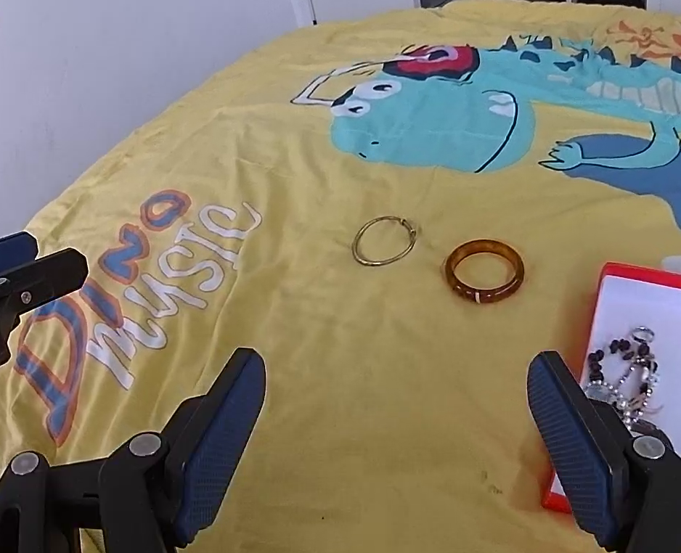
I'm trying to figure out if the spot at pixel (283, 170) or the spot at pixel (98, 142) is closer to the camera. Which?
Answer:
Comparing the spot at pixel (283, 170) and the spot at pixel (98, 142), the smaller distance from the camera belongs to the spot at pixel (283, 170).
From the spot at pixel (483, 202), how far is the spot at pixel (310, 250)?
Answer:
The 3D distance between the spot at pixel (483, 202) and the spot at pixel (310, 250) comes to 19.9 centimetres.
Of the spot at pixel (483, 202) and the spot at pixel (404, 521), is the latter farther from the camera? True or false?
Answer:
false
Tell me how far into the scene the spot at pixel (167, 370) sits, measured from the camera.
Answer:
The spot at pixel (167, 370) lies at roughly 40.9 centimetres from the camera.
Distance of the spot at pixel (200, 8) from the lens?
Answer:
The depth at the spot at pixel (200, 8) is 174.5 centimetres.
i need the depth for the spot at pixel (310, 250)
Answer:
The z-distance from the camera to the spot at pixel (310, 250) is 49.7 centimetres.
